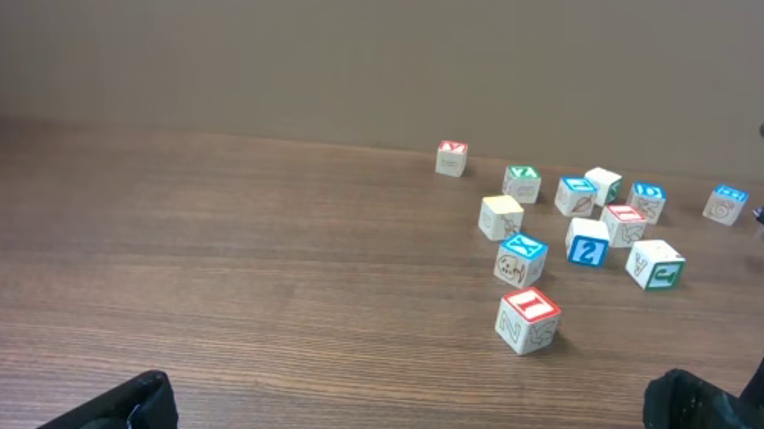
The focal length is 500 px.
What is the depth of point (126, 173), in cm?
50.1
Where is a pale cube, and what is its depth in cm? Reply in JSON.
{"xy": [529, 316], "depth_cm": 32.7}
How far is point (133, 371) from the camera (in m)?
0.295
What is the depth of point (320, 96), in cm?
59.2
